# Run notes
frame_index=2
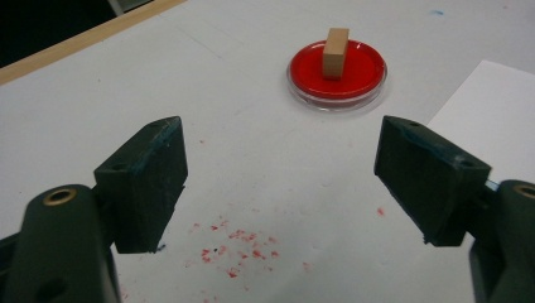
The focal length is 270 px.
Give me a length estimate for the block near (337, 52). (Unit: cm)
4.2 cm end to end.
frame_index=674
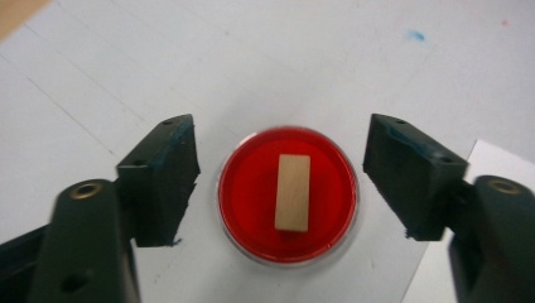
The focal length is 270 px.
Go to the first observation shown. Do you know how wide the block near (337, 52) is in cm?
Something like 1.6 cm.
